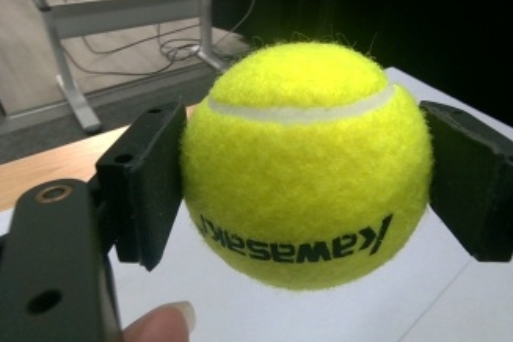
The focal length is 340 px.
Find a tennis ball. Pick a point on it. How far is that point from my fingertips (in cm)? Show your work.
Where the fingertips would meet: at (294, 139), depth ≈ 10.8 cm
Tennis ball: at (305, 157), depth ≈ 7.8 cm
Ahead = object depth - fingertip depth = 7.8 - 10.8 = -3.0 cm
Right of the fingertips ≈ 0.1 cm
Down from the fingertips ≈ 0.5 cm
Straight-line distance = √(ahead² + right² + down²) = √((-3.0)² + 0.1² + 0.5²) = 3.0 cm
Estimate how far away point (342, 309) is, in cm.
27.5
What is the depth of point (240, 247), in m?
0.089
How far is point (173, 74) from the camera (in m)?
1.896
